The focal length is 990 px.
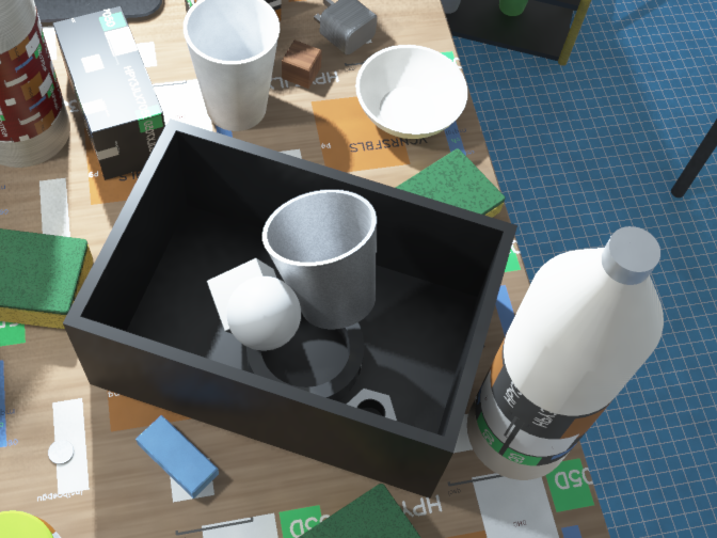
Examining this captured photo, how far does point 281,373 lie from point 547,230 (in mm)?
1217

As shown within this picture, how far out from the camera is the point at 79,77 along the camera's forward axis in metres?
0.886

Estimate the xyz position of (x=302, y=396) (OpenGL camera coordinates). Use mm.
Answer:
(-40, -92, -710)

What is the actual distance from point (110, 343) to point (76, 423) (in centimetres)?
12.2

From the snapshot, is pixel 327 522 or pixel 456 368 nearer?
pixel 327 522

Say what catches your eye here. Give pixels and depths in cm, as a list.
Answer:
- plug [347,24]: 99.3 cm
- bottle [568,354]: 61.2 cm
- cup [233,40]: 94.0 cm
- block [177,456]: 78.8 cm

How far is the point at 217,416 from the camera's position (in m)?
0.796

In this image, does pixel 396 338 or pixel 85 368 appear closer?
pixel 85 368

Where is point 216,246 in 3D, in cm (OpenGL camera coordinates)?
(-13.0, 2.1, -89.8)

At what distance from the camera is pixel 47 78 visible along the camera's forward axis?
0.863 metres

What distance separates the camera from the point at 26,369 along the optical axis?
831 millimetres

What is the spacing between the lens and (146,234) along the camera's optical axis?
823 mm

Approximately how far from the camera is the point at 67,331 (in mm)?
735

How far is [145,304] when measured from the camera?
2.837 ft

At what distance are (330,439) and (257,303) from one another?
0.121 metres

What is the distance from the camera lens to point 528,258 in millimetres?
1929

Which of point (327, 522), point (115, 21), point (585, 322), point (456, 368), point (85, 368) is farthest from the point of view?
point (115, 21)

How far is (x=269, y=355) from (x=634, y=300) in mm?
362
